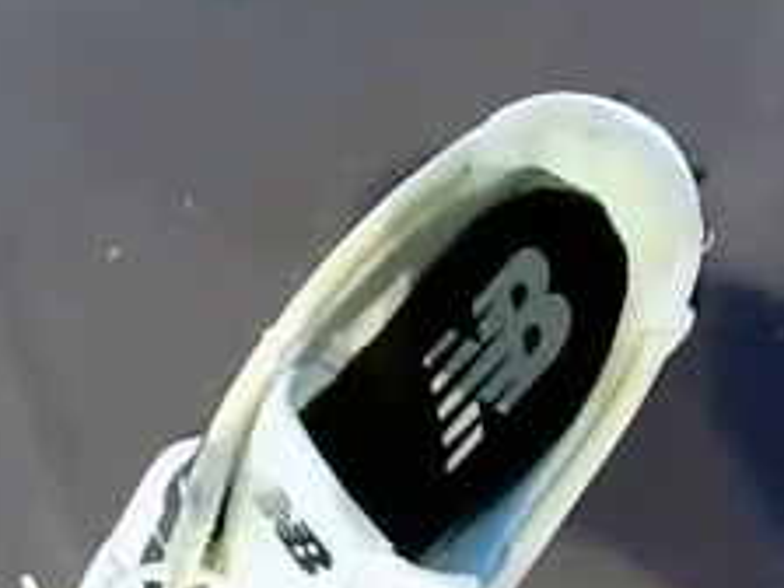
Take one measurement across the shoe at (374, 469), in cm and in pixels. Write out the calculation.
True span: about 7.1 cm
Edges: (247, 362), (512, 586)
Span in the image = sqrt((512 - 247)^2 + (586 - 362)^2) = 347 px
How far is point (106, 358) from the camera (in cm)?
26.5
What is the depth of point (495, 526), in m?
0.15
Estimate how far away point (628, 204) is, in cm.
12.1
